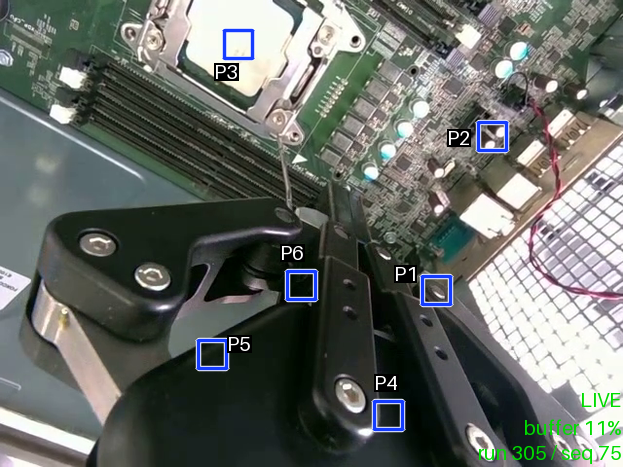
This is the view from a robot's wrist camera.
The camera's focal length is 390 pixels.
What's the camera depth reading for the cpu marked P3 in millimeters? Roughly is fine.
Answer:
About 180 mm.
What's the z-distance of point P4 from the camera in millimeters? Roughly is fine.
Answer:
About 69 mm.
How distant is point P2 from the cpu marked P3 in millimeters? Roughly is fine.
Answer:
About 133 mm.
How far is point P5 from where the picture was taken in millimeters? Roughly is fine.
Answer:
About 66 mm.
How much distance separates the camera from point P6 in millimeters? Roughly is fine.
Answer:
About 103 mm.
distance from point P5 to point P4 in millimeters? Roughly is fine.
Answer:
About 33 mm.
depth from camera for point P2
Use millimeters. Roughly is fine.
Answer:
About 195 mm.
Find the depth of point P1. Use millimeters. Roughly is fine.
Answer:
About 118 mm.
